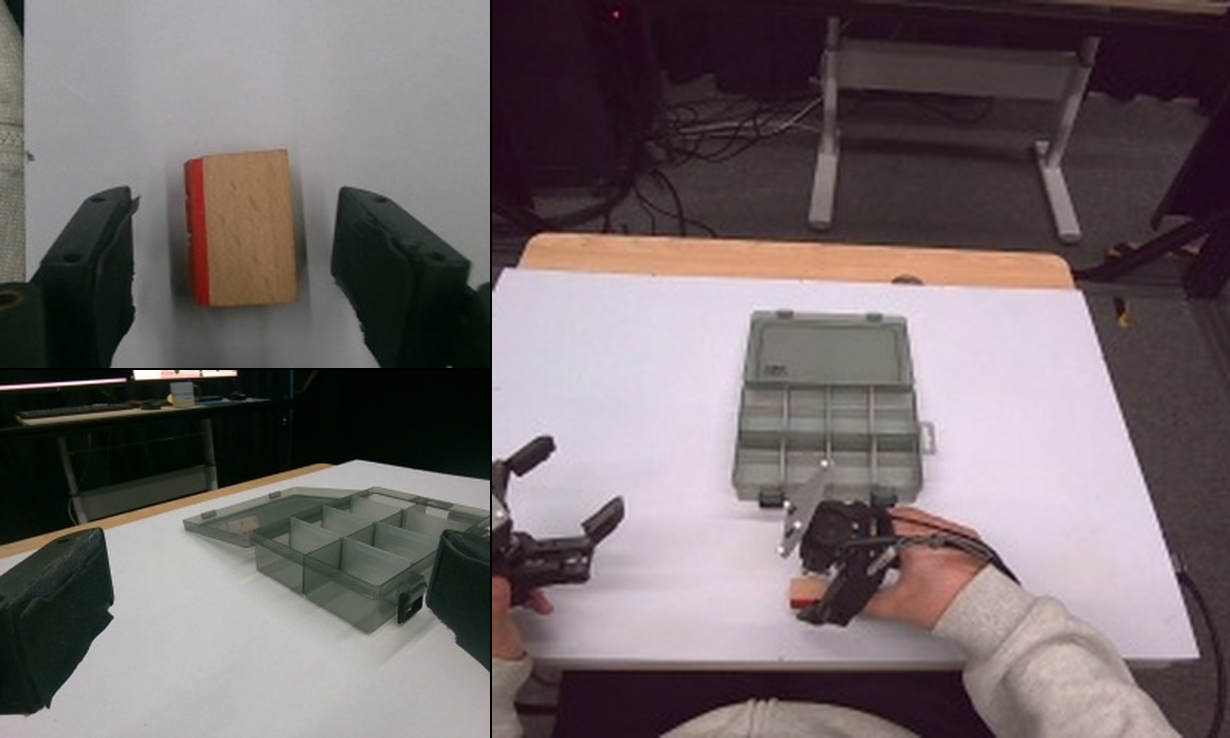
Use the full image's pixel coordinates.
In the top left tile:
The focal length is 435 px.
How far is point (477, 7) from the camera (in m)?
0.12
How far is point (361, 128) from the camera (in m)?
0.12
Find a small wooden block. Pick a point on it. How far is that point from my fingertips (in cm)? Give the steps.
Where the fingertips would meet: pixel (232, 216), depth ~ 11.2 cm
Small wooden block: pixel (242, 227), depth ~ 10.0 cm
Forward = object depth - fingertip depth = 10.0 - 11.2 = -1.2 cm
Right of the fingertips ~ 0.1 cm
Down from the fingertips ~ 0.2 cm
Total distance = sqrt(forward**2 + right**2 + down**2) = sqrt((-1.2)**2 + 0.1**2 + 0.2**2) = 1.2 cm
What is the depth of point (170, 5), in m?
0.12
